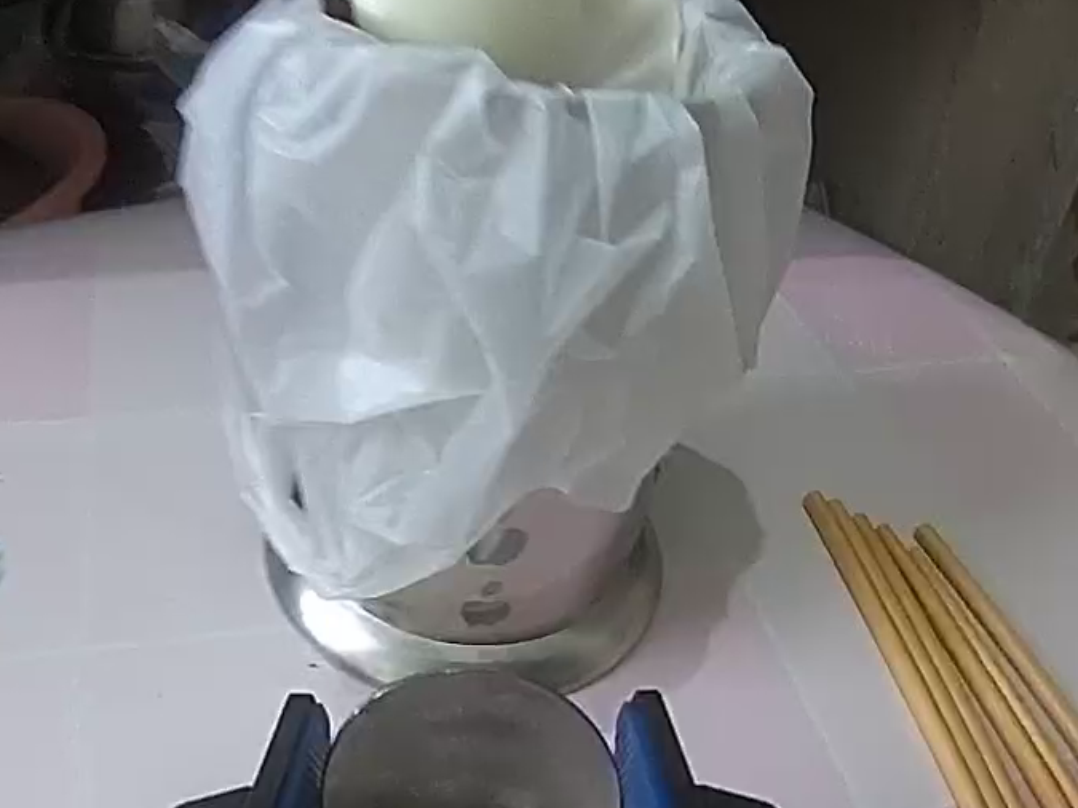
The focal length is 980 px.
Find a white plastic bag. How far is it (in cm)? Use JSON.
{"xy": [491, 289], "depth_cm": 16.0}
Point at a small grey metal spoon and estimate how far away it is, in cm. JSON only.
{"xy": [473, 794], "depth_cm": 11.2}
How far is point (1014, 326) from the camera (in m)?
0.452
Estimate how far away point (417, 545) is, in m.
0.213
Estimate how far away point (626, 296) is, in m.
0.167
